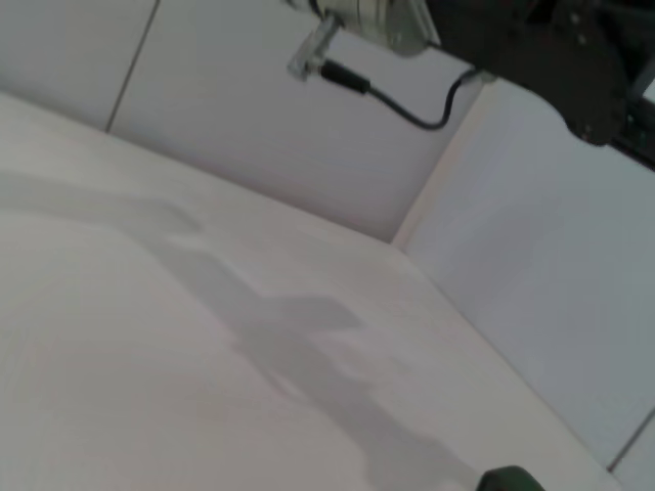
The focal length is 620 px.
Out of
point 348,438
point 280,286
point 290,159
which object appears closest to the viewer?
point 348,438

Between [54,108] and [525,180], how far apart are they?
0.400m

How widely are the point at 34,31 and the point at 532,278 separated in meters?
0.433

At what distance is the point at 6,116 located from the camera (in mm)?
425

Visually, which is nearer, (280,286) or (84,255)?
(84,255)

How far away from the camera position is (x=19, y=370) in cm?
22.9

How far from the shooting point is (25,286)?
0.897 ft

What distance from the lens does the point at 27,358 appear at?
0.236m

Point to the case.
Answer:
(512, 479)

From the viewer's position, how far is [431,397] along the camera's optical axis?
15.30 inches

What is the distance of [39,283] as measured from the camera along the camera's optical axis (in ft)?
0.922

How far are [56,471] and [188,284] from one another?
0.524 ft

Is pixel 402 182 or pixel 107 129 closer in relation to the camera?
pixel 107 129

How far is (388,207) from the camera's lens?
2.170ft

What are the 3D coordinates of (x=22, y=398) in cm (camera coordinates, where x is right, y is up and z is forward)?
(-10.9, -5.3, 21.8)

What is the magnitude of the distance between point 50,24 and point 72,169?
11.8cm

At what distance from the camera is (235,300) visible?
1.196 feet

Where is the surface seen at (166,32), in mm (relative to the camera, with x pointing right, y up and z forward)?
(-128, 164, 476)
